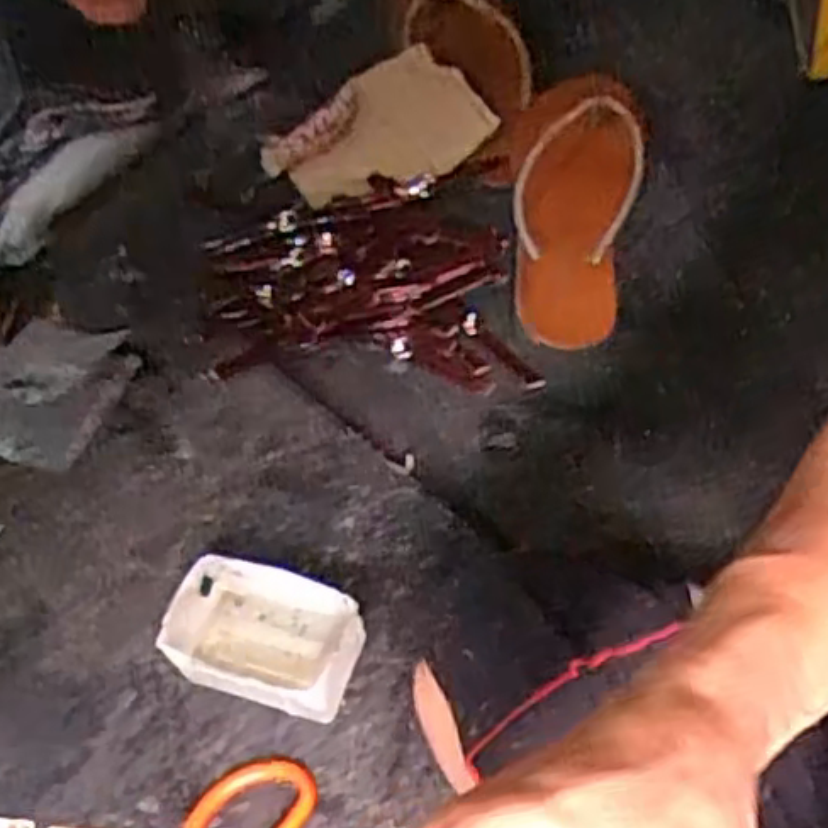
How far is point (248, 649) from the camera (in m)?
0.573
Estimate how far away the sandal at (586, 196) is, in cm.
80.6
